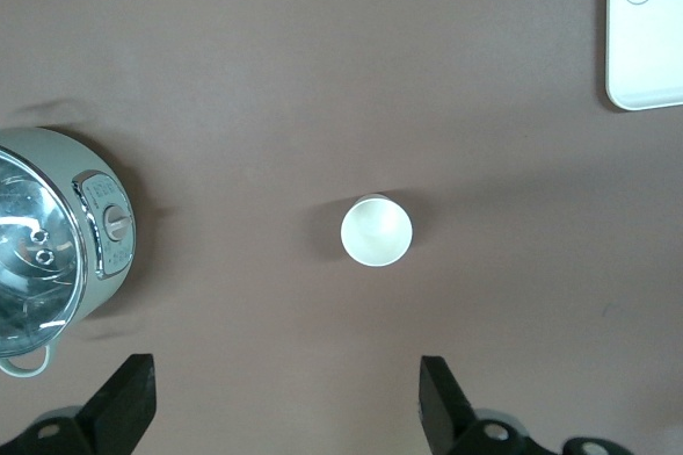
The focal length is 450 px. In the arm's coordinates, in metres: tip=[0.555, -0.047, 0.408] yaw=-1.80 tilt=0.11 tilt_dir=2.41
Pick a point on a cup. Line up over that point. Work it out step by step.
Cup: at (377, 228)
Spot straight below the gripper: (324, 198)
Offset right in the image ≈ 0.064 m
Offset up in the image ≈ -0.030 m
Image right, in the arm's axes = (cos(yaw), sin(yaw)) = (cos(-1.80), sin(-1.80)) = (-0.227, -0.974)
Image up, in the arm's axes = (-sin(yaw), cos(yaw)) = (0.974, -0.227)
Move = offset right × image right + offset up × image up = 0.064 × (-0.227, -0.974) + (-0.030) × (0.974, -0.227) = (-0.044, -0.056) m
Goal = tip + move = (0.555, -0.047) + (-0.044, -0.056) = (0.511, -0.103) m
Distance to move = √((-0.044)² + (-0.056)²) = 0.071 m
Lined up already (within 0.02 m)? 0.071 ≥ 0.02, so no
